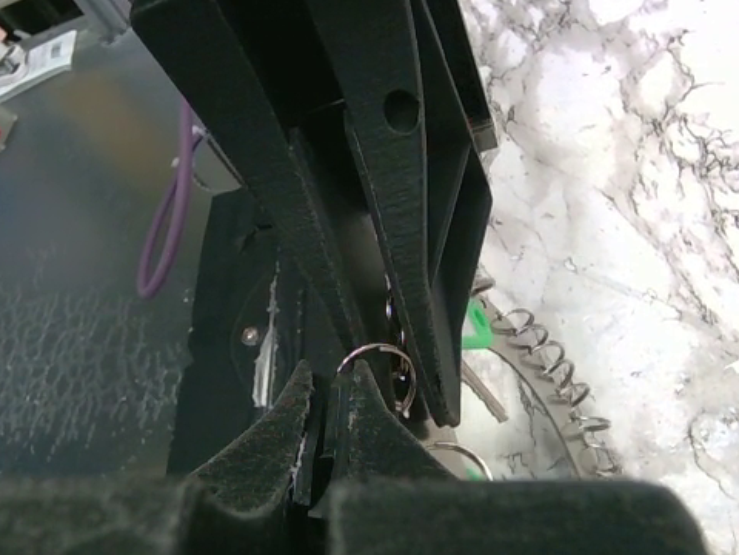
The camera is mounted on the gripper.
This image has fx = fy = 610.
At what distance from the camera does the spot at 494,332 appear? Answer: 325 mm.
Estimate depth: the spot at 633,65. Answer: 396 mm.
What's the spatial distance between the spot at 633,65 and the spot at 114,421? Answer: 407 mm.
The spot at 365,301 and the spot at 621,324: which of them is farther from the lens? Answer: The spot at 621,324.
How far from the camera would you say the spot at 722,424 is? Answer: 262 mm.
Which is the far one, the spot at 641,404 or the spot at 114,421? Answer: The spot at 114,421.
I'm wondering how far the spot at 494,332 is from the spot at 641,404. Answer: 81 mm.
